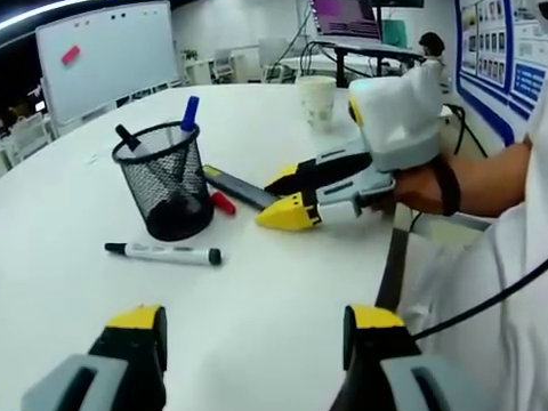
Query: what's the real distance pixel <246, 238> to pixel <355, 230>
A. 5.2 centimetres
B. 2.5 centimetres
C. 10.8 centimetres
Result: C
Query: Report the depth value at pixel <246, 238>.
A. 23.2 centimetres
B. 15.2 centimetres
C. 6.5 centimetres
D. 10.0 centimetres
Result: A
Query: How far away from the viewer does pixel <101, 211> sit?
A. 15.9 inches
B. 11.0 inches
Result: B
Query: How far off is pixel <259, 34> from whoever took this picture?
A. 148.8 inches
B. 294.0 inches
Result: A
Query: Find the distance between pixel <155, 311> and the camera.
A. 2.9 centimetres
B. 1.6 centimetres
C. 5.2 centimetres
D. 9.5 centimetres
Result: D
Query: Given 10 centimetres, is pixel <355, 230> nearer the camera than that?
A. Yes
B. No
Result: B
